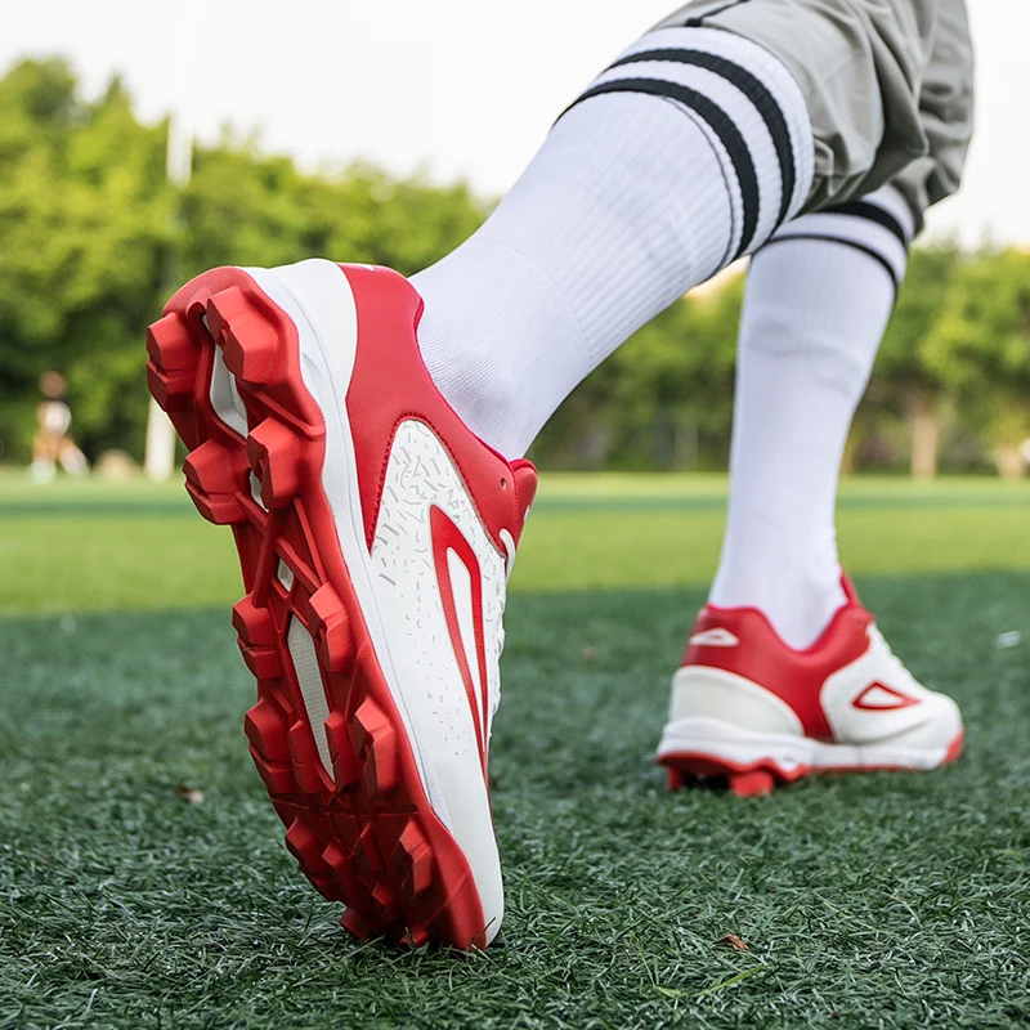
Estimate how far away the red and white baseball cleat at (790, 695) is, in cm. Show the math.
Edge pixels: (657, 756), (960, 712)
True span: about 30.1 cm
Apparent span = sqrt((960 - 657)^2 + (756 - 712)^2) = 306 px
Focal length: about 1310 px
Depth = focal length * true span / apparent span = 1310 * 30.1 / 306 = 128.9 cm
